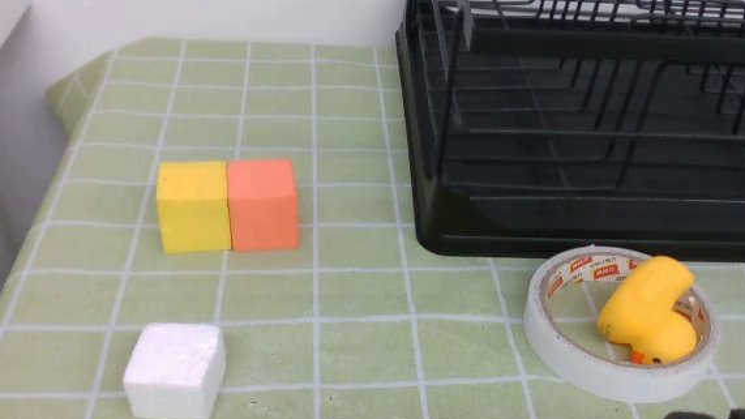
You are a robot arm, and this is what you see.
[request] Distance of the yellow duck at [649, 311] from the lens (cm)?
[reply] The yellow duck at [649, 311] sits about 38.8 centimetres away.
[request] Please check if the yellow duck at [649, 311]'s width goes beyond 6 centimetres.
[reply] no
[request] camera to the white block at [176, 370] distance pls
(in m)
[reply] 0.342 metres, roughly.
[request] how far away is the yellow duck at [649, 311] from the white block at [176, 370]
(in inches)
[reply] ~8.8 inches
